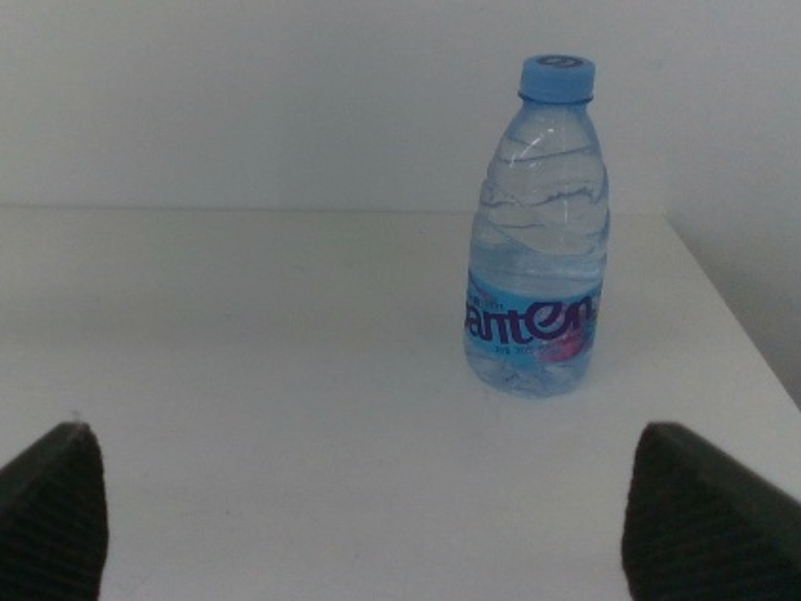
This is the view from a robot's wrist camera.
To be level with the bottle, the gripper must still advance 0.284 metres.
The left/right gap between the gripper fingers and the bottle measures 0.095 metres right.
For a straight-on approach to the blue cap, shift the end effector 0.095 metres right and 0.014 metres up.
